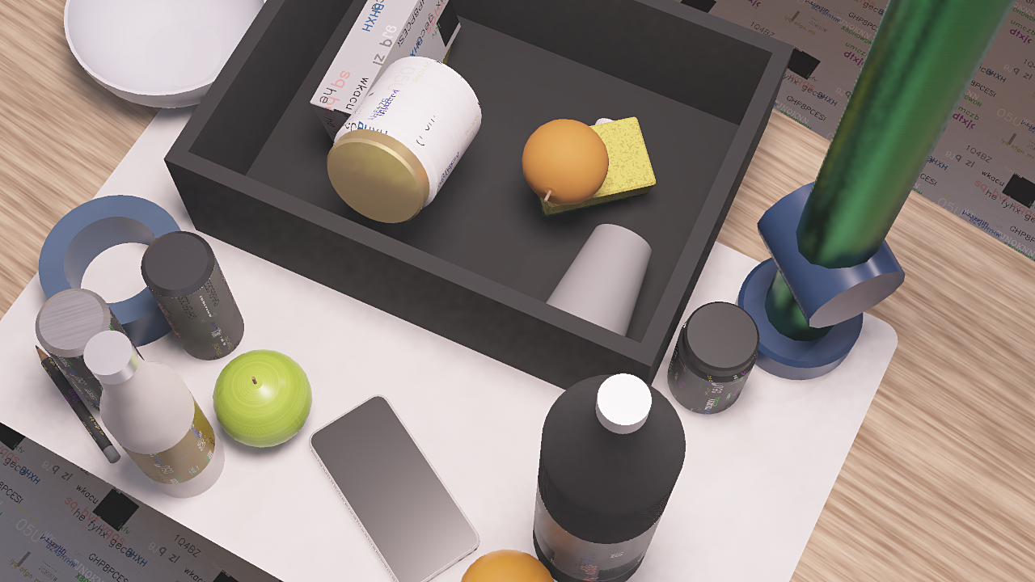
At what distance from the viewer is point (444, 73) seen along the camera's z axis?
103.2cm

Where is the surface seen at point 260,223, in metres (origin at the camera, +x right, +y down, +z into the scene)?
(-0.200, -0.053, 1.057)

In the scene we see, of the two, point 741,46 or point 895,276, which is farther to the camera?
point 741,46

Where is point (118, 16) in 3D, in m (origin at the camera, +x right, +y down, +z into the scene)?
(-0.353, -0.243, 1.199)

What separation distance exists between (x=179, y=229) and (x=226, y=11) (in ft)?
0.785

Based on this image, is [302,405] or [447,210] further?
[447,210]

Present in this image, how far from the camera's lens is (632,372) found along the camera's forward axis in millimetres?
988

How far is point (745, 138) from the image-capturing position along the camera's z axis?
3.416ft

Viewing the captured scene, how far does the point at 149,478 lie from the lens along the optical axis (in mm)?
1010

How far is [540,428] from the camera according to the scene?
107.0 cm

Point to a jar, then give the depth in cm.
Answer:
(403, 140), 98.5 cm

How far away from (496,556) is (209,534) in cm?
22.9

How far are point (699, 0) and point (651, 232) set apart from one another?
114.6 centimetres

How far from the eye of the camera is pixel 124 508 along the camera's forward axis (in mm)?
1838

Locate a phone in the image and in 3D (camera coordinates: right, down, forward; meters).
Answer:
(394, 491), at (-0.095, 0.154, 1.039)

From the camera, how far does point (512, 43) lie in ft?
3.982

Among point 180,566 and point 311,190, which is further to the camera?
point 180,566

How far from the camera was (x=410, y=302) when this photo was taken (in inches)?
41.92

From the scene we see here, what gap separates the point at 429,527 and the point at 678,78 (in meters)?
0.436
